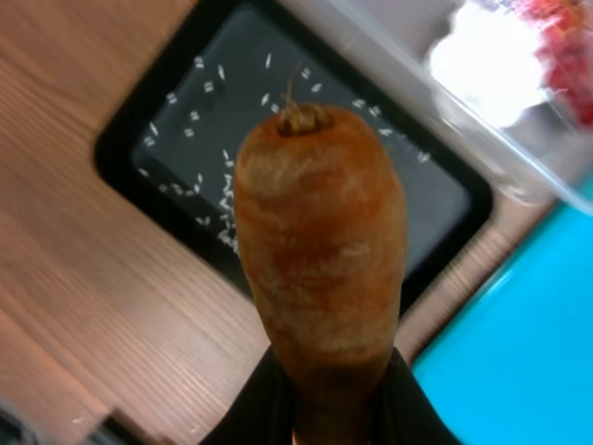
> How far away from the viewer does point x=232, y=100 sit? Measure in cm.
33.7 cm or so.
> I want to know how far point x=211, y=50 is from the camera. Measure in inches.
Looks like 13.1 in.
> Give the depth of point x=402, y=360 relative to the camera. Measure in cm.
8.3 cm, roughly.
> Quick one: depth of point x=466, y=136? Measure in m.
0.310 m.
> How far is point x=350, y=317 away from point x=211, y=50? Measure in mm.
My estimate is 315 mm.
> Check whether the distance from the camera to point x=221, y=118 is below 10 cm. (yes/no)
No.
